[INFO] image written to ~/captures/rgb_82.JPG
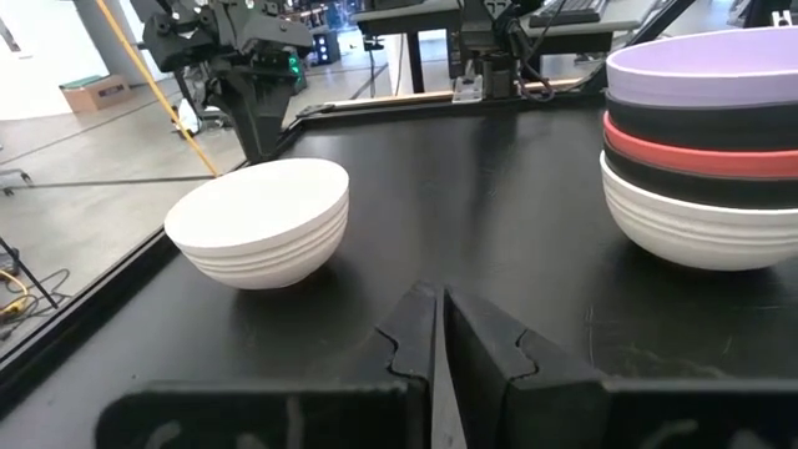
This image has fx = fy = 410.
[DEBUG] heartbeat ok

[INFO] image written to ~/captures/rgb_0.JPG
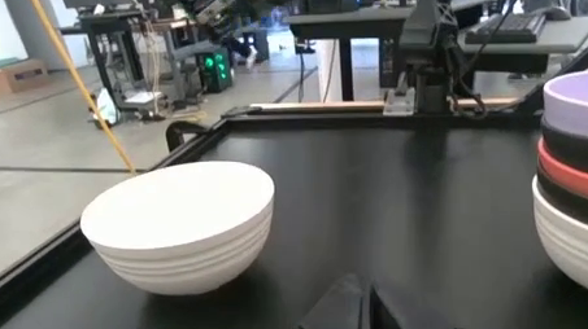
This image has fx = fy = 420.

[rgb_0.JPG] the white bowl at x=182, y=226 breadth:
0.13 m
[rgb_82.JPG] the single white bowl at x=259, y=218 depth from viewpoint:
0.40 m
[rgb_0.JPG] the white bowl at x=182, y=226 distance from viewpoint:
0.40 m
